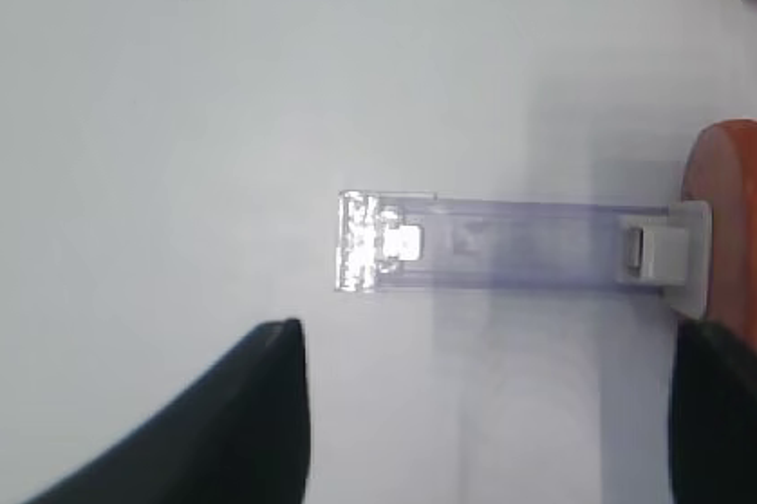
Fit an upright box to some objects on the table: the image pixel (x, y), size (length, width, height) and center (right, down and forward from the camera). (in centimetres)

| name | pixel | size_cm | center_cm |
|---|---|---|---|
| clear plastic rail | [403, 241] | [12.8, 3.6, 5.1] | [4.7, -0.1, 31.4] |

